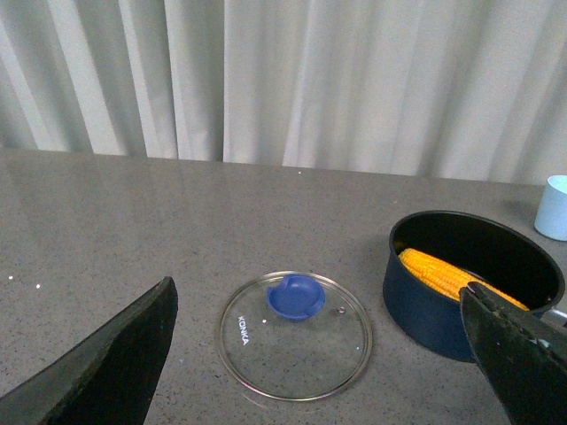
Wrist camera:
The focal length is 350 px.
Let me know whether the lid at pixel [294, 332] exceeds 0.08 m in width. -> yes
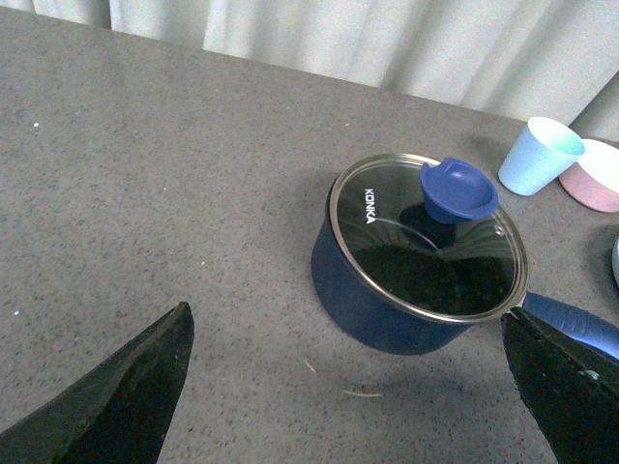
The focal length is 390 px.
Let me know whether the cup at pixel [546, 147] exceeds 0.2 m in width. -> no
